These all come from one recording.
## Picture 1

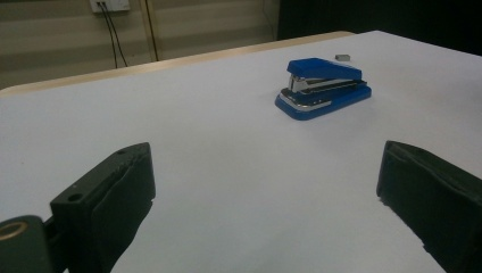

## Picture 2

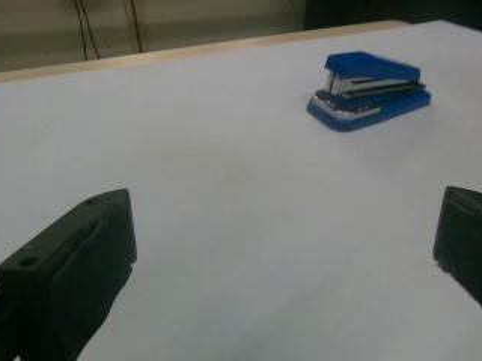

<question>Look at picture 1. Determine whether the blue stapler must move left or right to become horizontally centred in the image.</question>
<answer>left</answer>
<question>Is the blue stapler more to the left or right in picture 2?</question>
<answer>right</answer>
